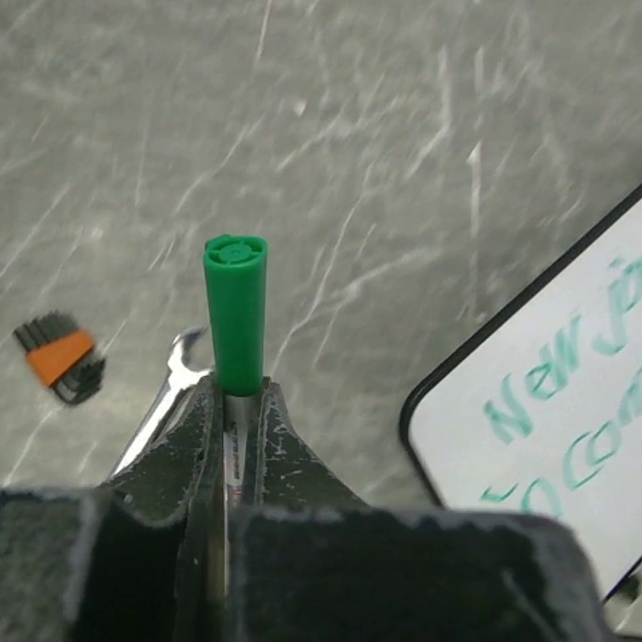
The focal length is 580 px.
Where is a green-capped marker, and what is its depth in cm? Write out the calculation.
Location: (233, 254)
Endpoints: (210, 316), (264, 316)
Size in the image = 264 − 210 = 54 px
Physical size ≈ 1.0 cm
Distance = focal length × physical size / size in the image = 580 × 1.0 / 54 = 10.7 cm
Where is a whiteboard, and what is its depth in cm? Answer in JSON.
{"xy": [587, 411], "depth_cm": 38.4}
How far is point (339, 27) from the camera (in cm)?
57.6
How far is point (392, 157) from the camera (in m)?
0.551
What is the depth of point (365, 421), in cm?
49.0
